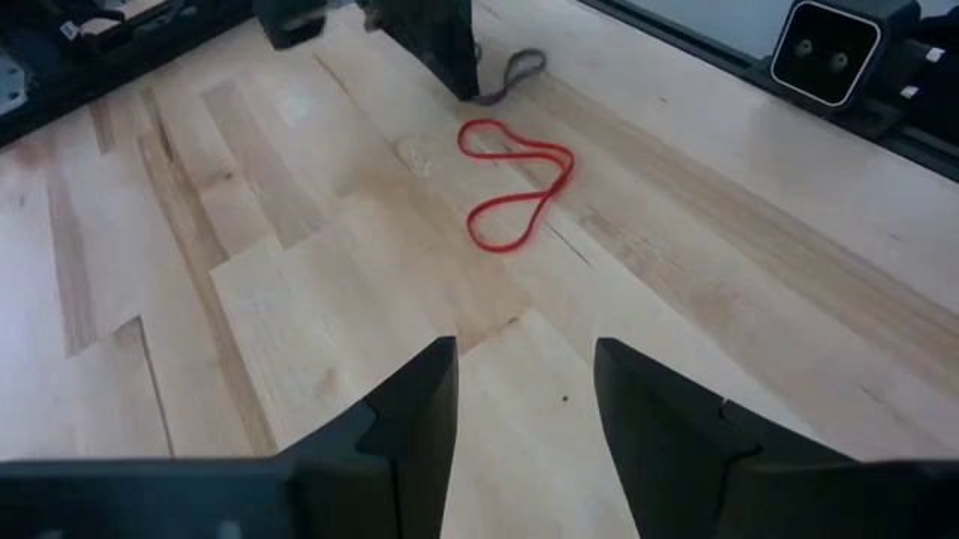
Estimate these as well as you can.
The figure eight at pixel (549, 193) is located 6.6 inches from the end effector's fingertips.
